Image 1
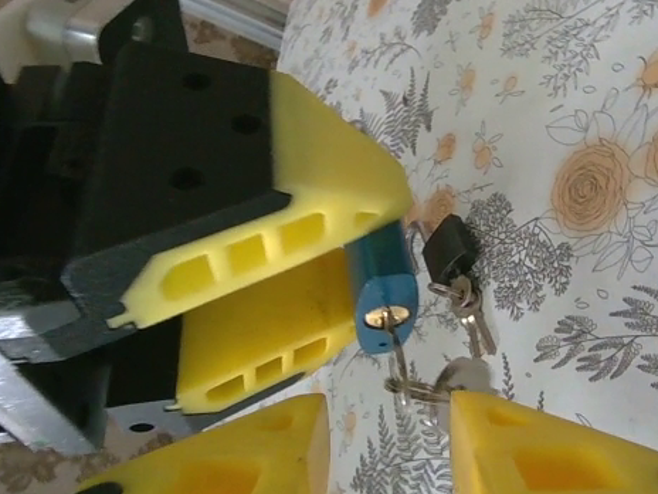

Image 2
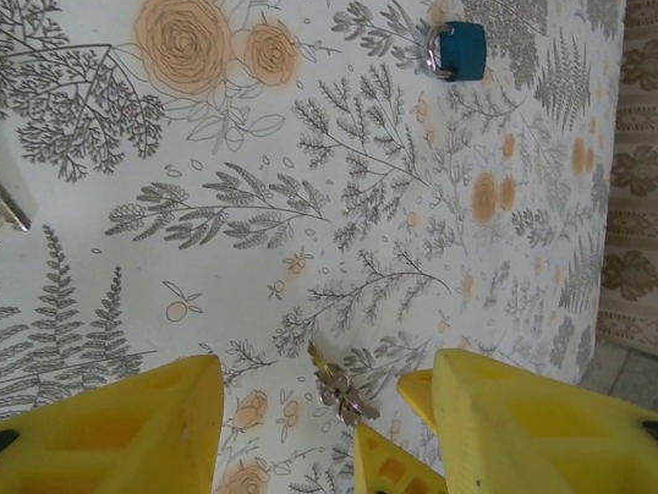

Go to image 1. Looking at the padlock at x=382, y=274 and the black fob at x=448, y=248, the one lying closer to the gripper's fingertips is the padlock.
